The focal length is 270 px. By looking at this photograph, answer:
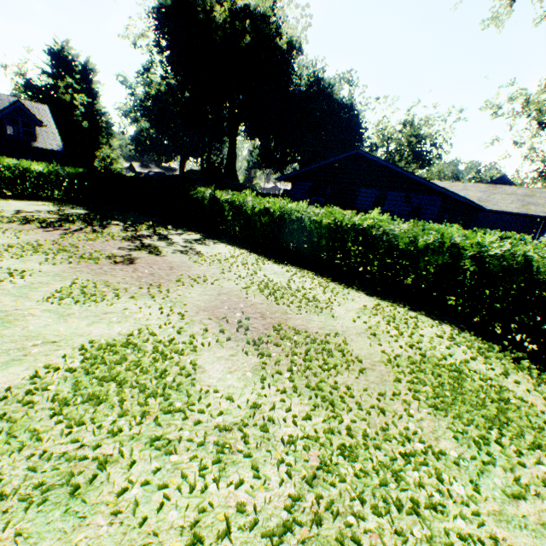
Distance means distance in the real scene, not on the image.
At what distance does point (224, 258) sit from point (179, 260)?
1700mm

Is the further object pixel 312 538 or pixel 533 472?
pixel 533 472

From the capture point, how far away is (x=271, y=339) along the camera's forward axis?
17.1 feet

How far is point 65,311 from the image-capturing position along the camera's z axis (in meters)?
5.55

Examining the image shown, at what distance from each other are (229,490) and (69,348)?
11.6ft

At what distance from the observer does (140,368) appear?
404 centimetres

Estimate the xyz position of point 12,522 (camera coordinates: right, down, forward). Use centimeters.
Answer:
(-216, 206, 226)

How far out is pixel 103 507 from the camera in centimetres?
245

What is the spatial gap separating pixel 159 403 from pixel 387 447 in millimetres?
2864

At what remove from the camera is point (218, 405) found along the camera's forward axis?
3.59 m

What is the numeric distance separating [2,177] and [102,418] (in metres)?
22.1

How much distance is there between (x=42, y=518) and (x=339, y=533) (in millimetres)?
2538

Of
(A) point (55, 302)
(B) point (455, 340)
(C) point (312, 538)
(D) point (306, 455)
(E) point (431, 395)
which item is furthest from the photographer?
(B) point (455, 340)

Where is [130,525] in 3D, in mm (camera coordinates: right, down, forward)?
(-1210, 2155, 2326)

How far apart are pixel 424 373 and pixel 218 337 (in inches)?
147

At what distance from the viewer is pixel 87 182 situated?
20.6 meters

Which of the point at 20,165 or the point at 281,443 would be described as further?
the point at 20,165

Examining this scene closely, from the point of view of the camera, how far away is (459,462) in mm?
3225

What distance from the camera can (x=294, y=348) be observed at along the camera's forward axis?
496 centimetres

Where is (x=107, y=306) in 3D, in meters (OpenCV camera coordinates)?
(-3.65, 0.74, 6.01)

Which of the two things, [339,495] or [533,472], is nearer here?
[339,495]

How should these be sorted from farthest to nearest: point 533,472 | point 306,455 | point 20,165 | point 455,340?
point 20,165
point 455,340
point 533,472
point 306,455

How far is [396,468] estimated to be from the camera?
2.99 metres
